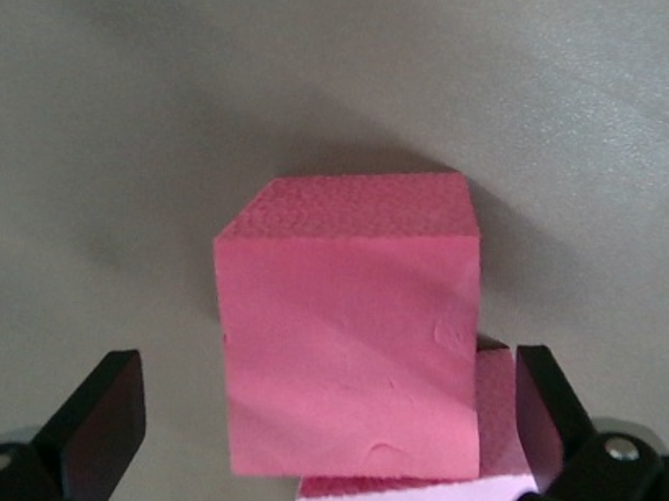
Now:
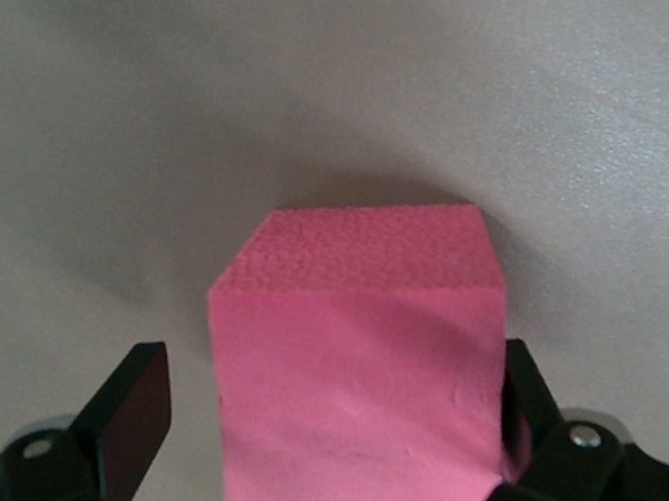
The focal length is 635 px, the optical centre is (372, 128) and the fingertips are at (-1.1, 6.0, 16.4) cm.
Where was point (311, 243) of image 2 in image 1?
[308, 202]
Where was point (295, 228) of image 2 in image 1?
[294, 191]
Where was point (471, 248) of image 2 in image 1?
[453, 206]
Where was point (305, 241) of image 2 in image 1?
[302, 201]
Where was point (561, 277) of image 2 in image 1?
[535, 237]
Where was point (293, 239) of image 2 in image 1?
[292, 200]
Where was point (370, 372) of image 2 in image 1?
[359, 312]
